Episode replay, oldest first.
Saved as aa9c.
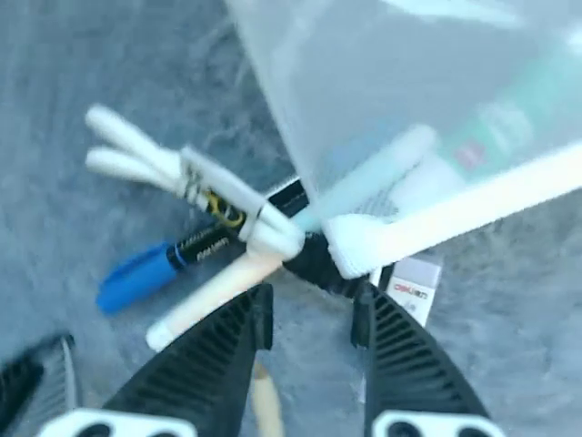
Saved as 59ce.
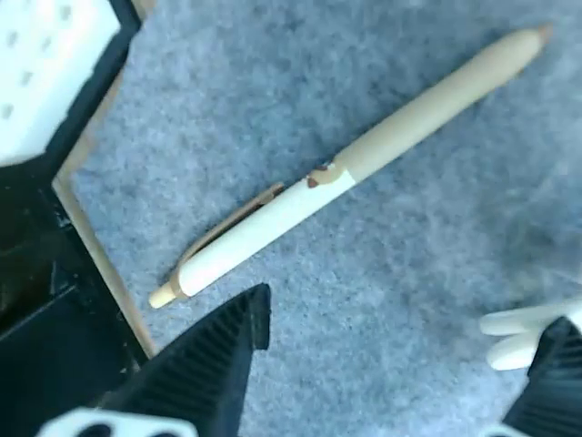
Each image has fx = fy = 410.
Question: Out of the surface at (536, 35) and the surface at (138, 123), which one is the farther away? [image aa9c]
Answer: The surface at (138, 123)

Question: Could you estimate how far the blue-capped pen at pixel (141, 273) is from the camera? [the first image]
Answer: 16.8 cm

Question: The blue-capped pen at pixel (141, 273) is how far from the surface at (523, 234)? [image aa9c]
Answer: 14.9 cm

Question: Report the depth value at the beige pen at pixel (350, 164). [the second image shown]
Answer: 11.8 cm

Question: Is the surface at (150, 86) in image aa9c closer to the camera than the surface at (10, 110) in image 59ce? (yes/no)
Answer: No

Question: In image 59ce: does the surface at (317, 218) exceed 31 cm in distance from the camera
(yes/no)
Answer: No

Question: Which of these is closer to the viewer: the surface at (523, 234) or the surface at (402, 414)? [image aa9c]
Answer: The surface at (402, 414)

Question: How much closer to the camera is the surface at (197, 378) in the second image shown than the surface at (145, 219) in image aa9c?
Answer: 8.4 cm

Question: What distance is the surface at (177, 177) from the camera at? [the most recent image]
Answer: 12.9 cm

